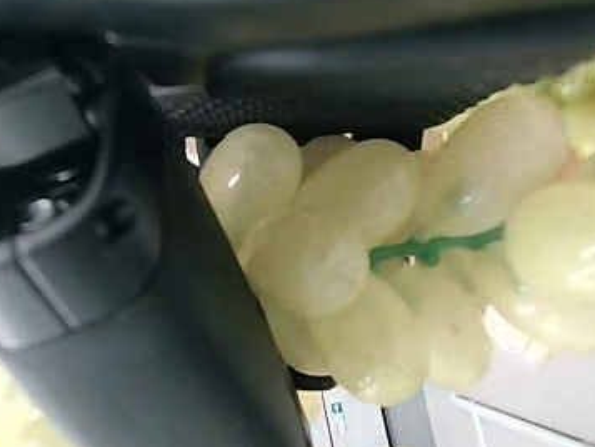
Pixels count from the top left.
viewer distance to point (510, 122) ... 10.3 cm.
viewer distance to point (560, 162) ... 10.7 cm.
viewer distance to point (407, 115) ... 9.4 cm.
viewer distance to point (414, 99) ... 8.5 cm.
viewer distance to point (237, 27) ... 5.1 cm.
